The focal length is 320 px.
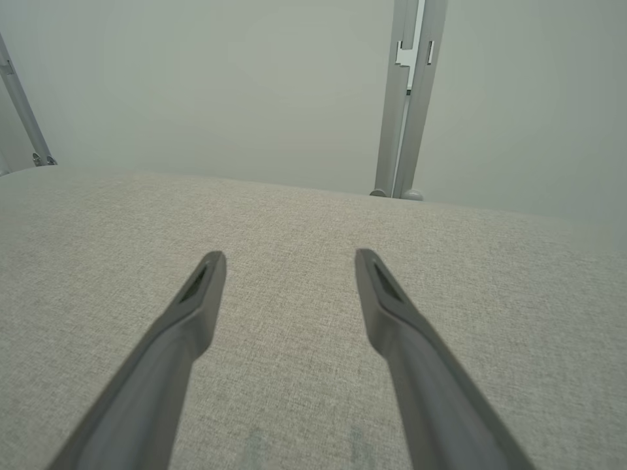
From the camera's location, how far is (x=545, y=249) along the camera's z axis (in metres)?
0.294

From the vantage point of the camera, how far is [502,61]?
1.711ft

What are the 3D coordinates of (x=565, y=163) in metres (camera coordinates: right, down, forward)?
(0.423, -0.121, 0.577)

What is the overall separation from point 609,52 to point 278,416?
65.2 cm

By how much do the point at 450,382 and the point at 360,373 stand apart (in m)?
0.123

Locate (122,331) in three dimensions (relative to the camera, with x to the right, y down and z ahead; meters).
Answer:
(-0.125, 0.063, 0.197)

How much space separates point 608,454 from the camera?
0.506 ft

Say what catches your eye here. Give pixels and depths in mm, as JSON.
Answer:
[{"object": "pale wall", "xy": [199, 84], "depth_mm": 659}, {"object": "table stand grey metal posts", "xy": [408, 98], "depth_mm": 584}]

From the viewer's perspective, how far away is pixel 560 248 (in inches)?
11.73

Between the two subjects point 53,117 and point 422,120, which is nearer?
point 422,120

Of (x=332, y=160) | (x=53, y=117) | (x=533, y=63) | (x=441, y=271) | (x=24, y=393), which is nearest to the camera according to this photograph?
(x=24, y=393)

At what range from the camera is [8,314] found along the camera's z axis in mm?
207

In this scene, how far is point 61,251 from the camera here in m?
0.266

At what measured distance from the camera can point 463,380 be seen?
6.8cm

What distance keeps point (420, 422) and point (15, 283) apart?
0.313m

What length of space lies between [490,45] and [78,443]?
650 millimetres

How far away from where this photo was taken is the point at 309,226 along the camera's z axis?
0.308 metres

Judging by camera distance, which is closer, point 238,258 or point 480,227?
point 238,258
